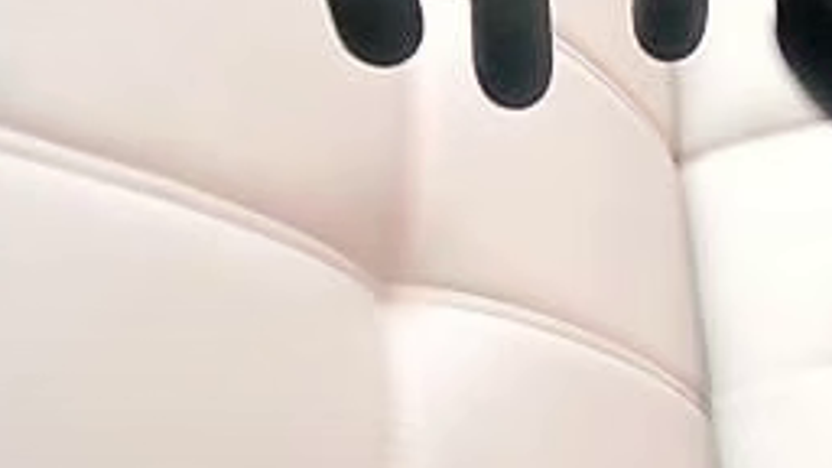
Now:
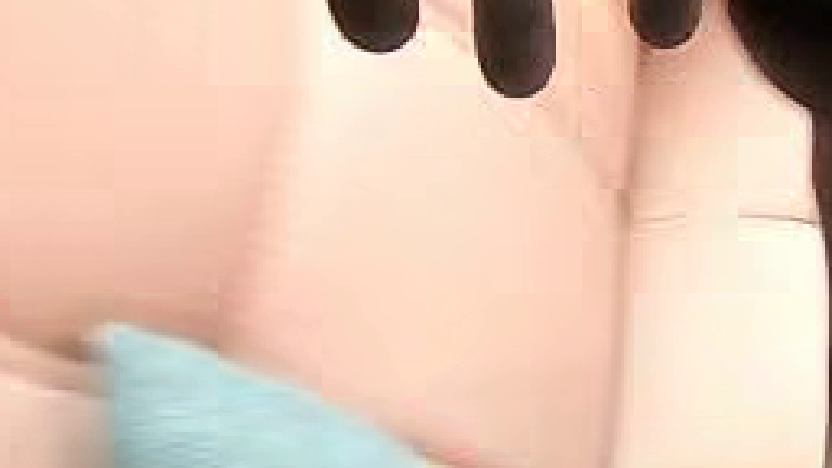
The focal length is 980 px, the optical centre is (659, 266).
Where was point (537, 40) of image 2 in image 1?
on the gripper
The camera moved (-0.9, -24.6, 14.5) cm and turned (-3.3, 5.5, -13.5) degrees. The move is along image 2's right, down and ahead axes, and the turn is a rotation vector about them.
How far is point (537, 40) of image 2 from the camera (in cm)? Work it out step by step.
Same point in image 1: it moves with the camera, so can't triangulate
Depth by eye ≈ 17.0 cm
